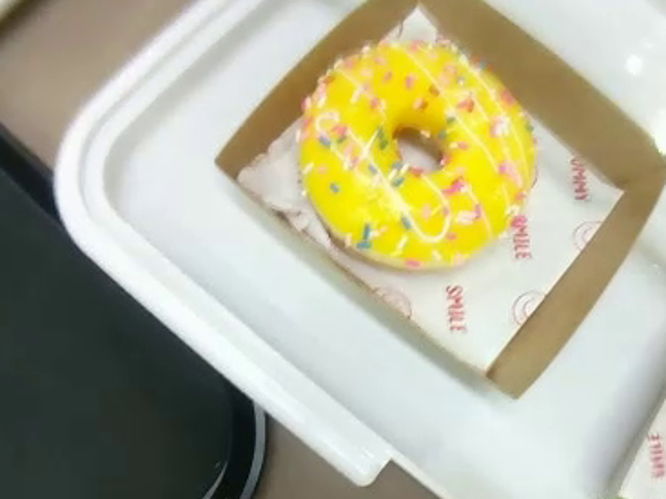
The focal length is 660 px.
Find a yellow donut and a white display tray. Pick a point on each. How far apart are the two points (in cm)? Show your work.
Yellow donut: pixel (401, 215), depth ≈ 23.1 cm
White display tray: pixel (225, 274), depth ≈ 25.0 cm
Gap across the image ≈ 7.1 cm
Depth gap = 25.0 - 23.1 = 1.9 cm
Distance = √(gap across the image² + depth gap²) = √(7.1² + 1.9²) = 7.3 cm
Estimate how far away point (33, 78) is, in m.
0.26
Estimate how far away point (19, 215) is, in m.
0.25
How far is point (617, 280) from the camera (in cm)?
27.8
